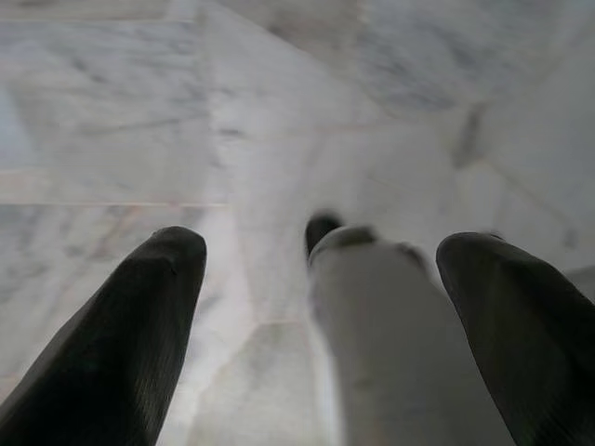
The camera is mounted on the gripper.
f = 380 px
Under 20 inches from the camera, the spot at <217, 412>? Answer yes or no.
No.
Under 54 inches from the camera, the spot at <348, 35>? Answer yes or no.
Yes.
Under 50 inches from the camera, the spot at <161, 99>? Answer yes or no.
Yes.
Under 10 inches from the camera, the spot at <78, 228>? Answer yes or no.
No.
